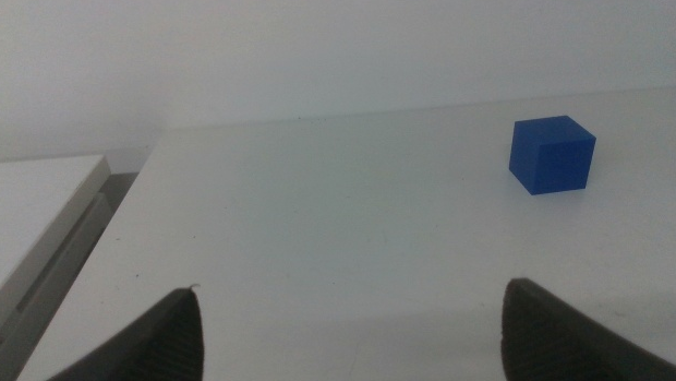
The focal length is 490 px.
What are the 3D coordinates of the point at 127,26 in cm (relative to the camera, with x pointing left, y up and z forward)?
(23.1, 18.0, 54.5)

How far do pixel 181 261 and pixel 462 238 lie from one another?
8.81 inches

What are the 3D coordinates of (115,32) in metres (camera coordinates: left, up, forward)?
(0.246, 0.174, 0.547)

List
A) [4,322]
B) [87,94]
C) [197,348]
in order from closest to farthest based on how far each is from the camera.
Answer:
[197,348] < [4,322] < [87,94]

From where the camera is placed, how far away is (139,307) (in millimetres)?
352

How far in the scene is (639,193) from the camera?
0.427 metres

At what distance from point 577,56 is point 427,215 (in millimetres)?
321

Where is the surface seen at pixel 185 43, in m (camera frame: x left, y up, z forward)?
(0.171, 0.165, 0.556)

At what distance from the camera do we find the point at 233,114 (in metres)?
0.604

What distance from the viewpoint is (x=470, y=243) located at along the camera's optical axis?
1.267ft

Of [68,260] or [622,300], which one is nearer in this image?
[622,300]

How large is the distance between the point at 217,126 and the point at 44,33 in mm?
208

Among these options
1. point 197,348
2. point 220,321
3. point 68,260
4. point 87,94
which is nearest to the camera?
point 197,348

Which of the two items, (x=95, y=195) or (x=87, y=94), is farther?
(x=87, y=94)

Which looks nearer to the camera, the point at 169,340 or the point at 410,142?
the point at 169,340

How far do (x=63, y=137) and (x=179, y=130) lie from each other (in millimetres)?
143

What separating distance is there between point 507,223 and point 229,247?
22.8 cm

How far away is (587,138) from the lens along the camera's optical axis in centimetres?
41.0

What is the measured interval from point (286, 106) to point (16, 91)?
31.3 cm

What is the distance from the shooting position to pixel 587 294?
1.094 feet

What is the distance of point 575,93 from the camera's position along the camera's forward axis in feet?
2.017

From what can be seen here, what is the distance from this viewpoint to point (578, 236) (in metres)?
0.385

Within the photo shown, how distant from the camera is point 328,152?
0.533m
